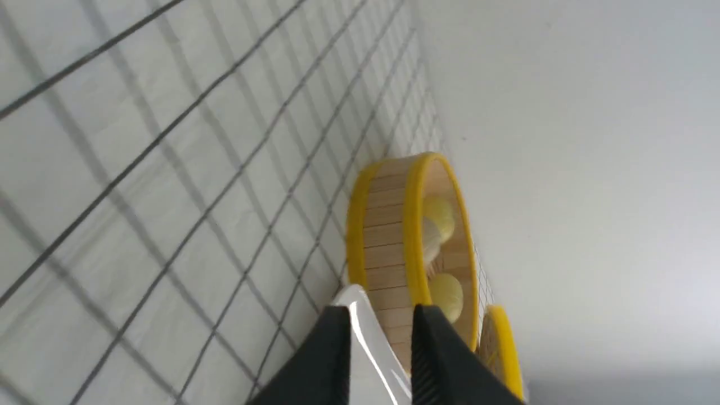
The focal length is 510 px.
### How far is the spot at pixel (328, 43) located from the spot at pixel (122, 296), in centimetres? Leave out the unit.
31.8

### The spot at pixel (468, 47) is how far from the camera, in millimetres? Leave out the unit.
727

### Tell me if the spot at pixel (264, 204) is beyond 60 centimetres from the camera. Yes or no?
No

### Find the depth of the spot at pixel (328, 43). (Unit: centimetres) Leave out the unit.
46.6

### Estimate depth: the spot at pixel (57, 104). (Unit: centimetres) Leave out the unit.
19.9

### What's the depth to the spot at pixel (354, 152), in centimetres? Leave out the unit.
49.8

